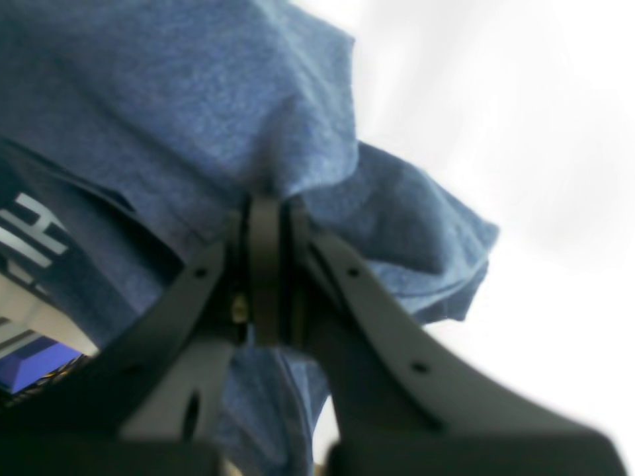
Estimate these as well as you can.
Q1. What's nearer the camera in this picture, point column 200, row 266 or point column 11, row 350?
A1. point column 200, row 266

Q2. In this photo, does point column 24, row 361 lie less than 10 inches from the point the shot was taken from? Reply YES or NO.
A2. NO

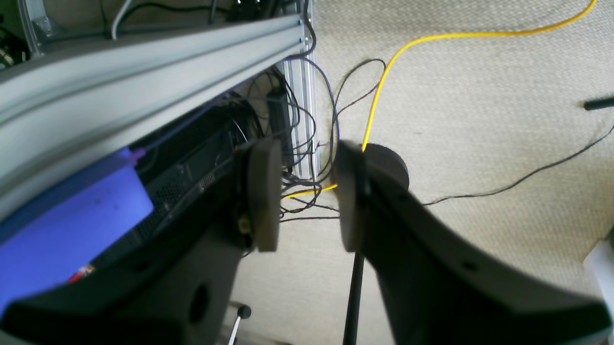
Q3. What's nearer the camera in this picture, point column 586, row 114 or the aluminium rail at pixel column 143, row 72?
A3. aluminium rail at pixel column 143, row 72

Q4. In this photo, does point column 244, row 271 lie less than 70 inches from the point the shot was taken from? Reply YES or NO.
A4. YES

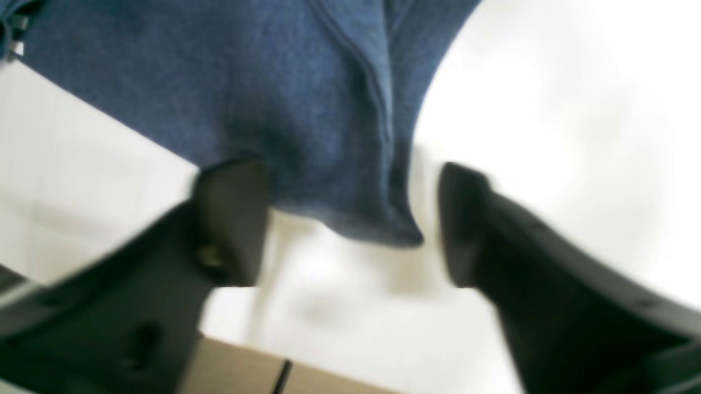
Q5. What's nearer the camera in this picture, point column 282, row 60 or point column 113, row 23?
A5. point column 282, row 60

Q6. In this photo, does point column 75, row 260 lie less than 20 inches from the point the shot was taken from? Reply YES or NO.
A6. YES

